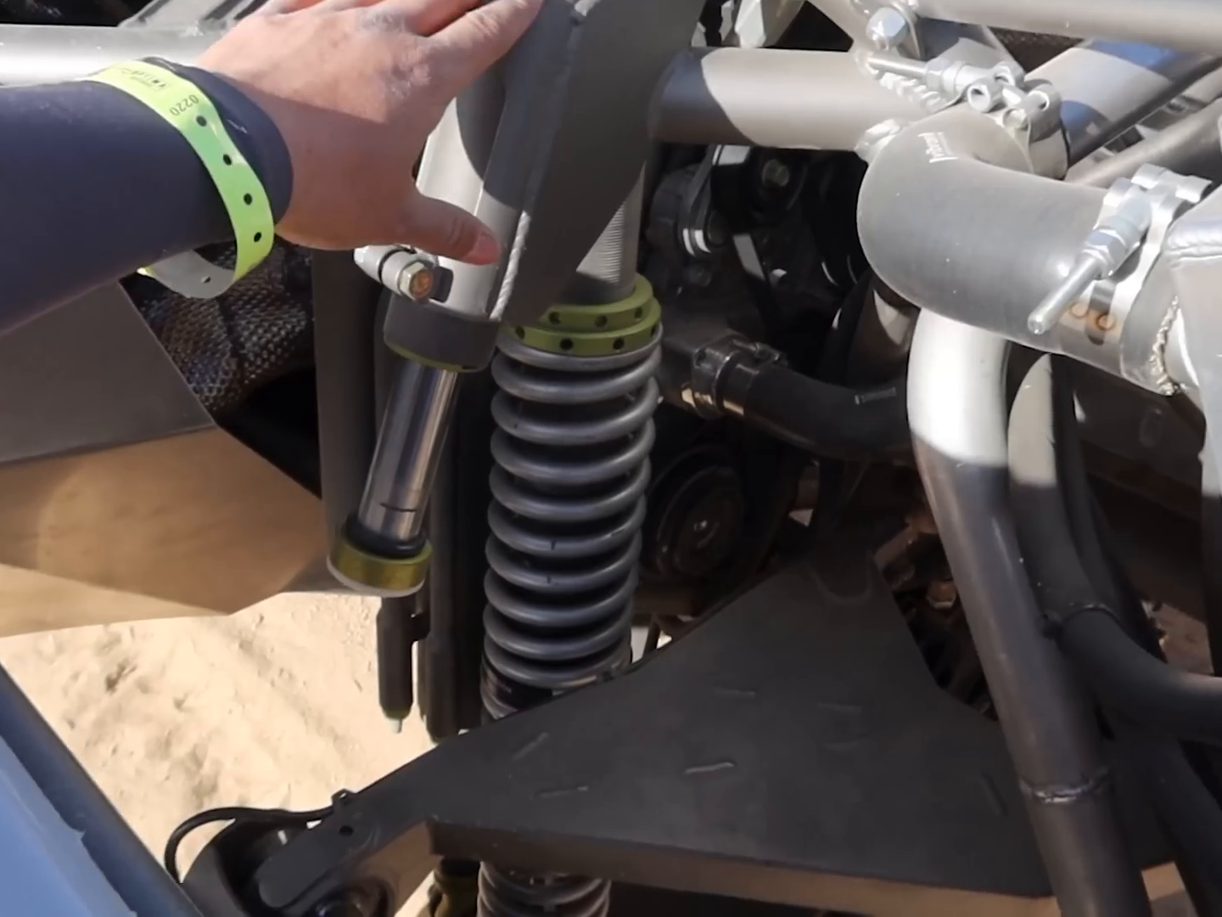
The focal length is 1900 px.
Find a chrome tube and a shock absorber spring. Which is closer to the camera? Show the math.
Chrome tube: at (774, 100), depth ≈ 89.1 cm
Shock absorber spring: at (568, 497), depth ≈ 101.9 cm
Compare the depths: 89.1 < 101.9
Answer: chrome tube
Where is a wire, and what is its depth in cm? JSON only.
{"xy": [235, 818], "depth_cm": 95.3}
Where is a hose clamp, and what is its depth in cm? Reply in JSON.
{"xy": [1118, 256], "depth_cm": 70.0}
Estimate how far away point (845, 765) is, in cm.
99.2
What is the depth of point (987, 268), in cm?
73.3
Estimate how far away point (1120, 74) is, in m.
0.88
